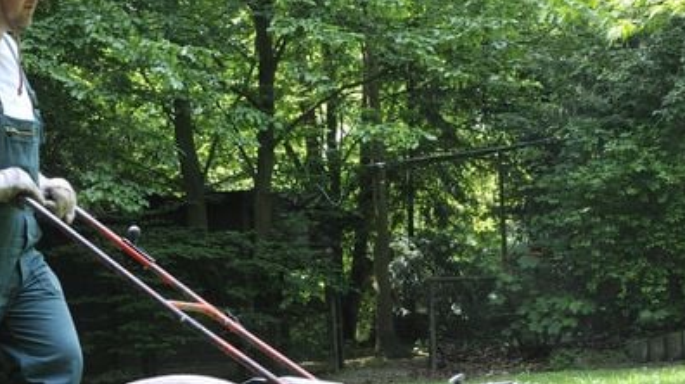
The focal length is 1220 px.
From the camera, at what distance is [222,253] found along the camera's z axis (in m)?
18.4

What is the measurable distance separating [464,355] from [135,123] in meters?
6.87

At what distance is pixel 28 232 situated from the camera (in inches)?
153

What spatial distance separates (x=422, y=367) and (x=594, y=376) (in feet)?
17.2

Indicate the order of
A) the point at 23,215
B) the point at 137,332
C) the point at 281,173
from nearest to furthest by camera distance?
the point at 23,215, the point at 137,332, the point at 281,173

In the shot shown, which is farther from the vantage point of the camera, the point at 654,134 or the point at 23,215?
the point at 654,134

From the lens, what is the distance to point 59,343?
3.93 m

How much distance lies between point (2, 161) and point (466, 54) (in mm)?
16300

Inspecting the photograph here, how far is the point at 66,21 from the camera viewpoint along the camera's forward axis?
14.9 meters

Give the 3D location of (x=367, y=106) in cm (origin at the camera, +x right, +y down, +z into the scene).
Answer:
(44, -152, 2178)

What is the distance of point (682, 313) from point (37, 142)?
638 inches

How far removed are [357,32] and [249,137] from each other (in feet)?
8.34

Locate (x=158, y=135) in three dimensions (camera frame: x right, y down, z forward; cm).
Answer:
(-266, -81, 1757)

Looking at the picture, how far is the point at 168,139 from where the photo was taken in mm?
17958

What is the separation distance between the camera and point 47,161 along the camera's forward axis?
16.7 metres

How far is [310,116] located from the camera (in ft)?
70.2

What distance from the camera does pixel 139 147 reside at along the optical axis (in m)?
17.8

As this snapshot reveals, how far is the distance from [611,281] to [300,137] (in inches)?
231

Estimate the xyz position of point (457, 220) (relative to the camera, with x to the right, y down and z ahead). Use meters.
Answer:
(2.19, 0.54, 23.79)

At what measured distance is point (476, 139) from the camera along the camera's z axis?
885 inches

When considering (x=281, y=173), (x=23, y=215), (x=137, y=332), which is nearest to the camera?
(x=23, y=215)

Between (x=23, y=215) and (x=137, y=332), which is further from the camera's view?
(x=137, y=332)
